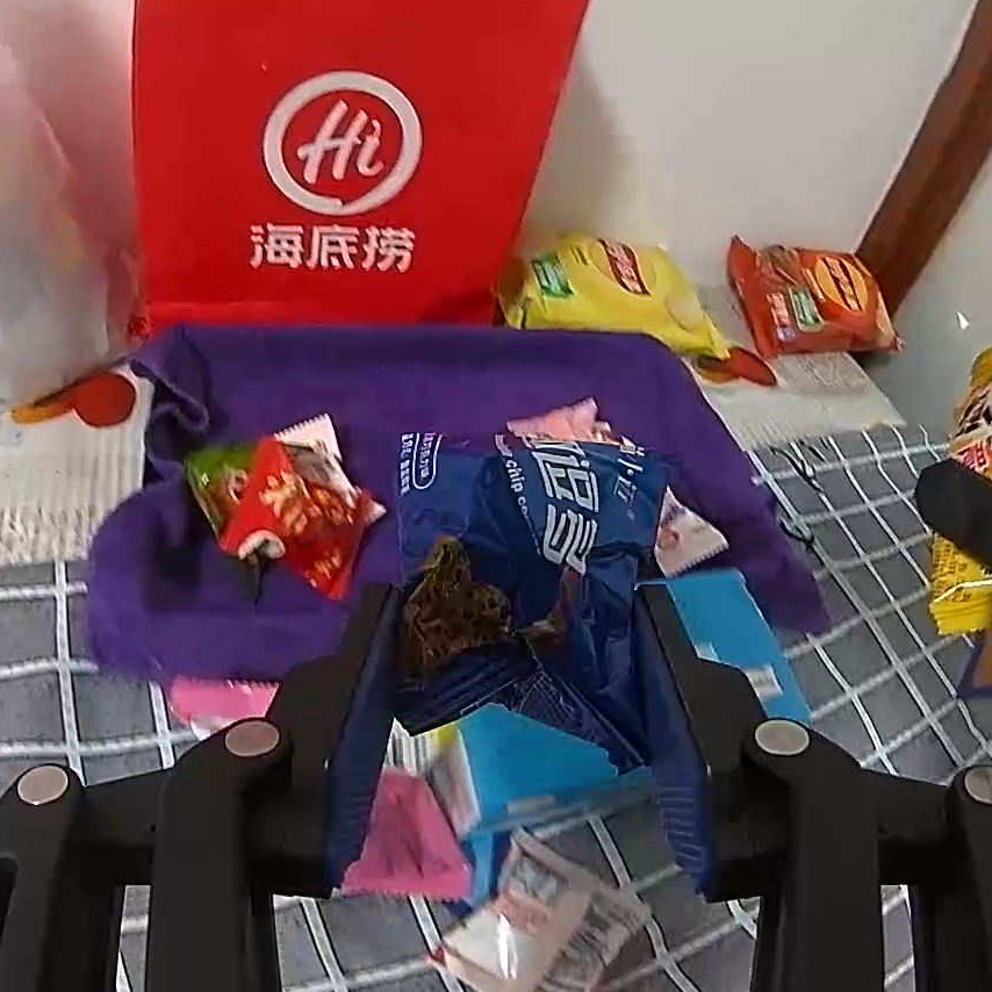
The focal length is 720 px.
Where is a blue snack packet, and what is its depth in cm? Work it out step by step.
Pixel: (555, 524)
Edge pixels: (517, 710), (535, 441)
Apparent size = sqrt((535 - 517)^2 + (710 - 441)^2) = 270 px
Actual size ≈ 4.5 cm
Distance = focal length * actual size / apparent size = 720 * 4.5 / 270 = 12.0 cm
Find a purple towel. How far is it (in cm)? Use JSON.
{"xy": [167, 612], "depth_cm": 26.3}
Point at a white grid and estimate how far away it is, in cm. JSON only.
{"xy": [826, 508], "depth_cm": 45.4}
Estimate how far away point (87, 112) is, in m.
0.36
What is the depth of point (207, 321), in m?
0.40
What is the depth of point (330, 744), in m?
0.07
